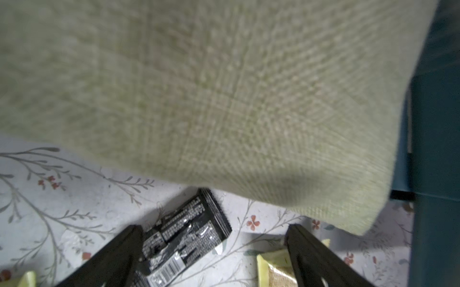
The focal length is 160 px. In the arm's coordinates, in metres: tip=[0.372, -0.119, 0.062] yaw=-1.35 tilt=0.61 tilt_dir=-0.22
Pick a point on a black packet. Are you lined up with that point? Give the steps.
Black packet: pixel (189, 231)
Spot straight below the gripper: (204, 209)
Offset right in the picture ≈ -0.013 m
Offset up in the picture ≈ -0.015 m
Picture right, in the arm's axes = (cos(yaw), sin(yaw)) = (cos(-1.35), sin(-1.35)) = (0.219, -0.976)
Picture up, in the arm's axes = (-sin(yaw), cos(yaw)) = (0.976, 0.219)
Move = offset right × picture right + offset up × picture up = -0.013 × (0.219, -0.976) + (-0.015) × (0.976, 0.219) = (-0.017, 0.009) m
Target = tip + move = (0.372, -0.119) + (-0.017, 0.009) = (0.355, -0.110) m
Length of the move = √((-0.017)² + 0.009²) = 0.019 m
Lined up (within 0.02 m)? 0.019 < 0.02, so yes
